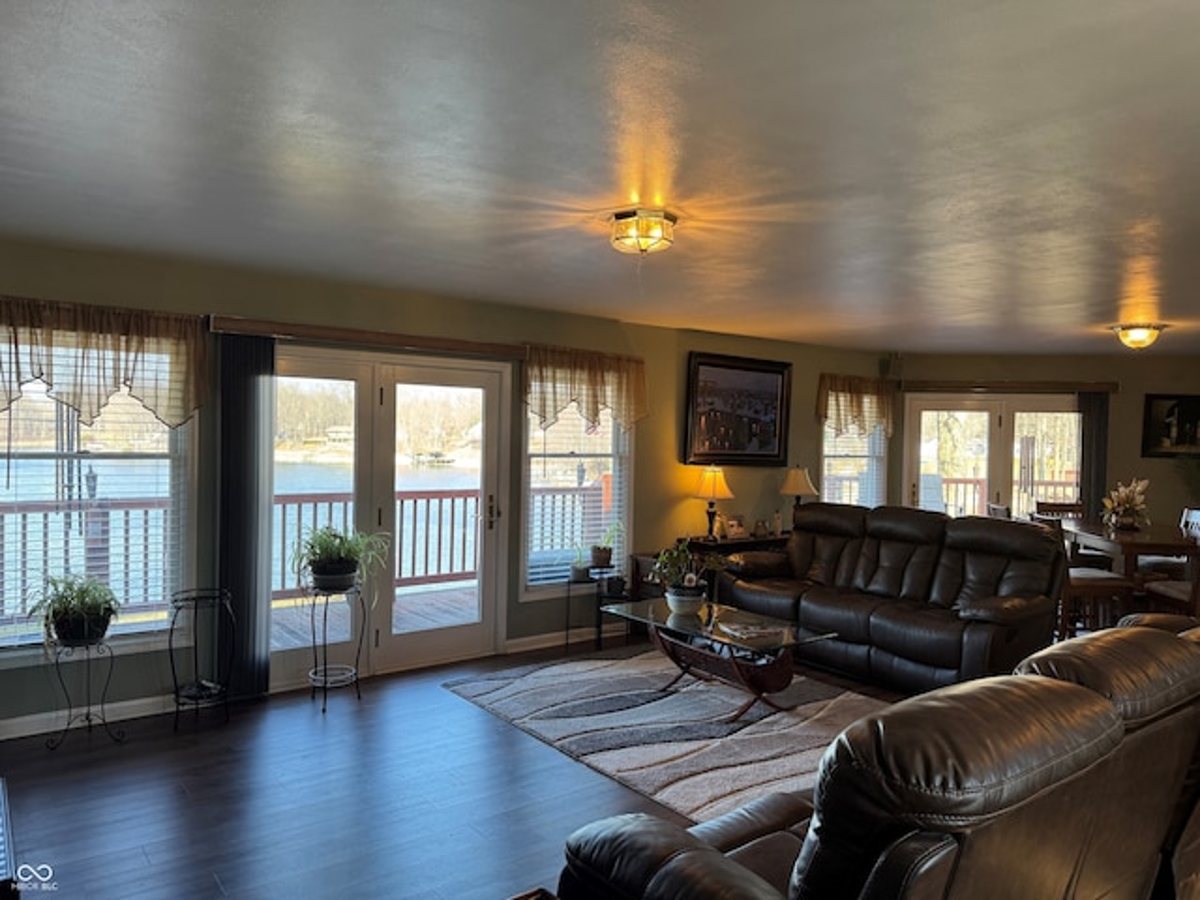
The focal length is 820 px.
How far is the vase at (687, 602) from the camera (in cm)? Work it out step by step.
Endpoints: (665, 598), (705, 598)
Physical span ≈ 23.4 cm
Apparent span = 705 − 665 = 40 px
Distance = focal length × physical span / apparent span = 820 × 23.4 / 40 = 479.7 cm
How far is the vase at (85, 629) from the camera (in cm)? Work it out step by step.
Endpoints: (53, 628), (110, 622)
Physical span ≈ 27.6 cm
Apparent span = √((110 − 53)² + (628 − 622)²) = 57 px
Distance = focal length × physical span / apparent span = 820 × 27.6 / 57 = 397.1 cm
